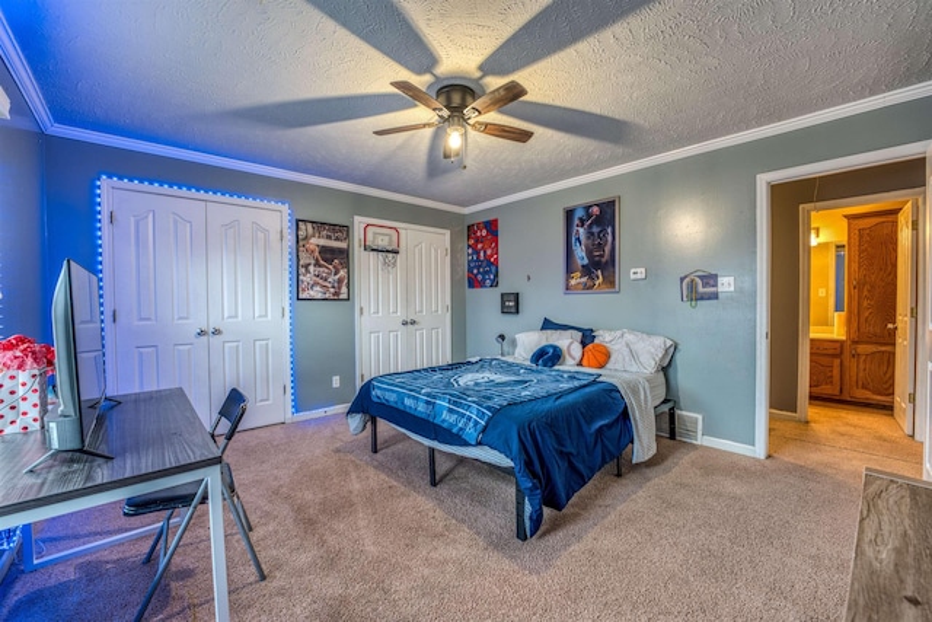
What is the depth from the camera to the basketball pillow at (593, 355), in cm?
361.9
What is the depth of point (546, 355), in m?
3.740
